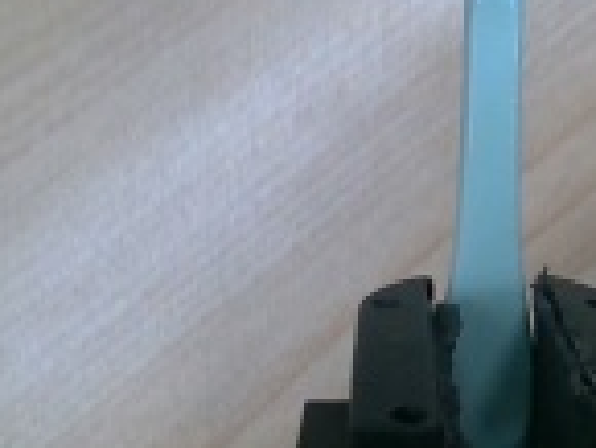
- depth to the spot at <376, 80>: 17 centimetres
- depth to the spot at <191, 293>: 17 centimetres
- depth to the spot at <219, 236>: 17 centimetres
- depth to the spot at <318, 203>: 17 centimetres
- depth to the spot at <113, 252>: 18 centimetres
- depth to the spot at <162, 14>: 17 centimetres
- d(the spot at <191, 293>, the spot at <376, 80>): 5 centimetres
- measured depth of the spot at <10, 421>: 18 centimetres
